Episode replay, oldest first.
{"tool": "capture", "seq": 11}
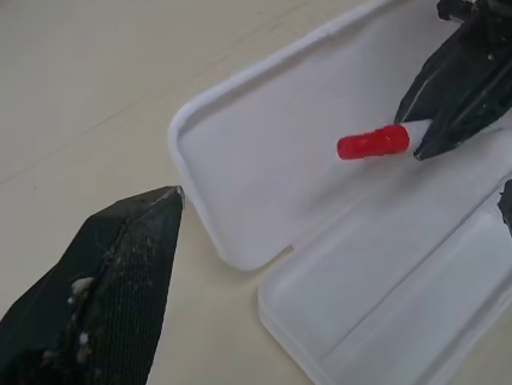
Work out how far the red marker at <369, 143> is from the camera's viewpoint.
19.6 centimetres
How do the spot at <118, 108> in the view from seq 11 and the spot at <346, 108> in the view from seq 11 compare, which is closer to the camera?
The spot at <346, 108> in the view from seq 11
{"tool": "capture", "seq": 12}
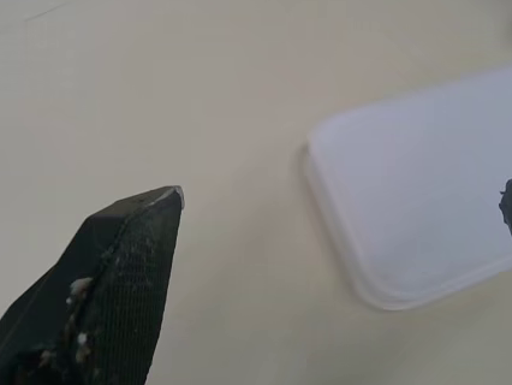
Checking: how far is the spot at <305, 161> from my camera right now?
22.9 centimetres
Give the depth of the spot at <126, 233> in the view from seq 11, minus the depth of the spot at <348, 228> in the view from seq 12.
-13.7 centimetres
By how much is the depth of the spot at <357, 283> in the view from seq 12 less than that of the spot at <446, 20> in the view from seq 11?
4.0 centimetres
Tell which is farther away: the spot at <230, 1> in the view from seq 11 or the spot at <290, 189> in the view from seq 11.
The spot at <230, 1> in the view from seq 11
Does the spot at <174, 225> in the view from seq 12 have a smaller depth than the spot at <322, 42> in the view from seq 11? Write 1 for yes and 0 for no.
1
